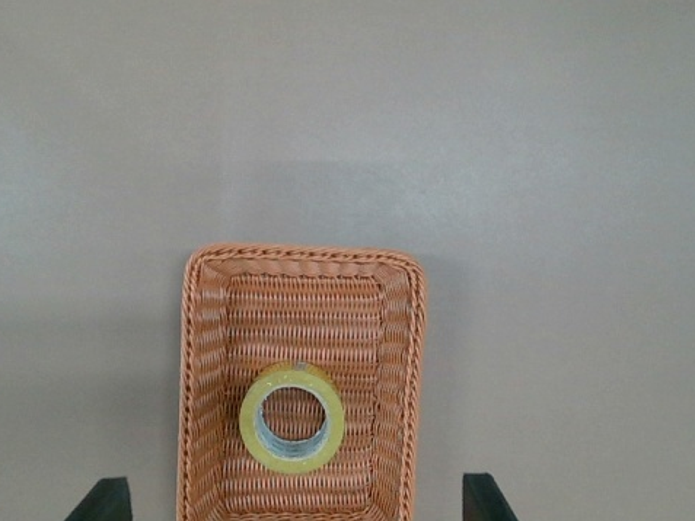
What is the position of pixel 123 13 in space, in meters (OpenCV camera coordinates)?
(-0.243, -0.267, 0.610)

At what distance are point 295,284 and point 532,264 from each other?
26.6 centimetres

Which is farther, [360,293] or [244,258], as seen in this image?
[360,293]

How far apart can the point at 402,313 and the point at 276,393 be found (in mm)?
172

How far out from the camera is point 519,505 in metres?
0.642

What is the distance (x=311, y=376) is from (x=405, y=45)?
370 mm

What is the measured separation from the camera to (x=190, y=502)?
580 millimetres

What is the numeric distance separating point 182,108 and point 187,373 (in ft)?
0.937

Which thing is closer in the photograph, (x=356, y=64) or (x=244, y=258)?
(x=244, y=258)

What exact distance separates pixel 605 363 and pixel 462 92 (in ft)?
1.130

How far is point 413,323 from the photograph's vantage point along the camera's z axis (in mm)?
566

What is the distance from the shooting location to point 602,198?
2.081ft

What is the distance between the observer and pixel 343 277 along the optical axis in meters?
0.624

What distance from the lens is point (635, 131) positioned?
0.633m

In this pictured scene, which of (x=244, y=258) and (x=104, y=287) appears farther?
(x=104, y=287)

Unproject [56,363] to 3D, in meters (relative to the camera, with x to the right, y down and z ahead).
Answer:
(-0.328, 0.115, 0.619)

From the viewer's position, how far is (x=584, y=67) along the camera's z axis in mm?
629

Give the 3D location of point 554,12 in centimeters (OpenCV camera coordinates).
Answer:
(22.5, -27.1, 62.6)

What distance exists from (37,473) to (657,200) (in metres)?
0.766

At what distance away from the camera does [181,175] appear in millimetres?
618

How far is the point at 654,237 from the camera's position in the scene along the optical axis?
25.10 inches
